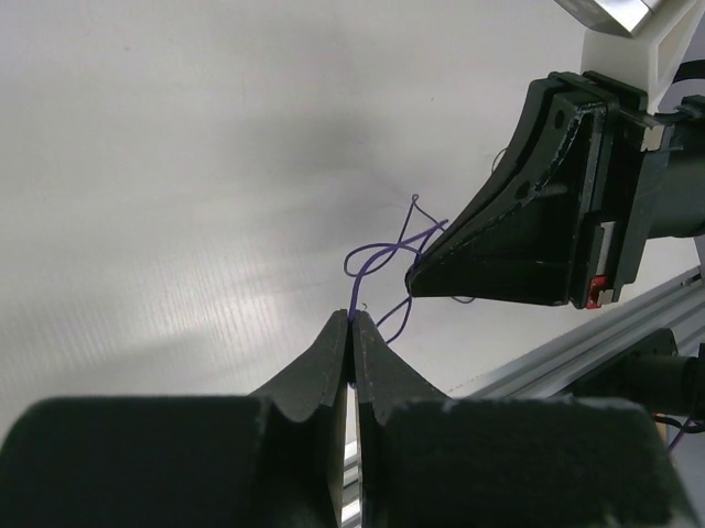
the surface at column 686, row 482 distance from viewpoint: 51.5 centimetres
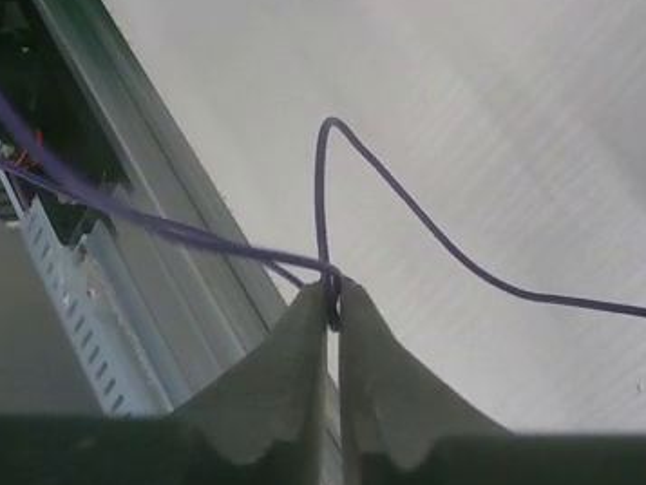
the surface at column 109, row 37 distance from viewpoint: 37.6 centimetres
